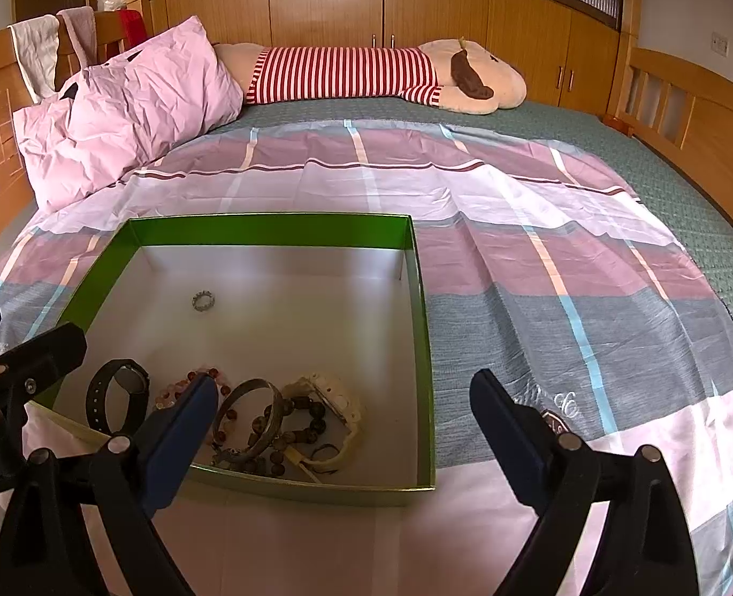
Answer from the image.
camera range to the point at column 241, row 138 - 56.3 cm
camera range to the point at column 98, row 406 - 15.1 cm
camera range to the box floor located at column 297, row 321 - 27.6 cm
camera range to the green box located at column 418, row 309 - 20.8 cm
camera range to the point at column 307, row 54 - 73.8 cm
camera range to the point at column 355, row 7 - 77.1 cm
